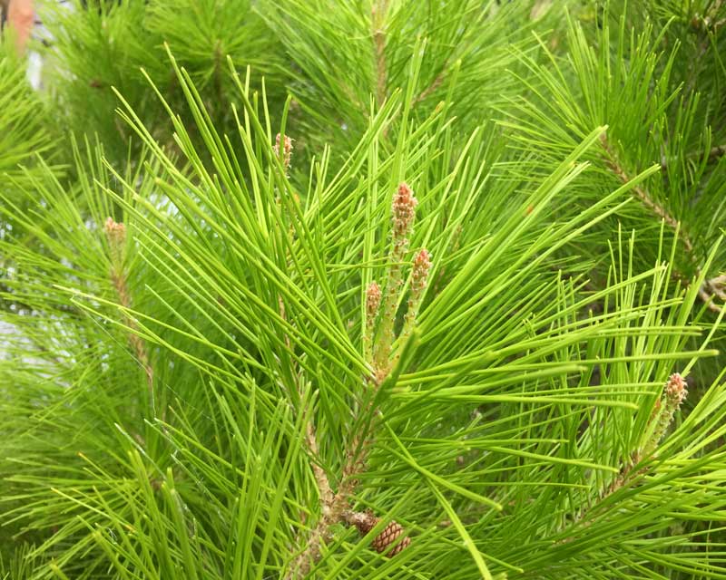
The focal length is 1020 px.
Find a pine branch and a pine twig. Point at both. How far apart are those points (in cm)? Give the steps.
Pine branch: at (671, 221), depth ≈ 49.7 cm
Pine twig: at (125, 295), depth ≈ 50.1 cm
Offset across the image ≈ 26.8 cm
Depth offset = 50.1 - 49.7 = 0.4 cm
Total distance = √(offset across the image² + depth offset²) = √(26.8² + 0.4²) = 26.8 cm
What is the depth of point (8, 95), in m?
0.576
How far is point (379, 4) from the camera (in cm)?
51.6
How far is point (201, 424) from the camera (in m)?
0.492
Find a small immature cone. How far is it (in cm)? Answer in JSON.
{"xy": [395, 272], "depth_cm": 32.8}
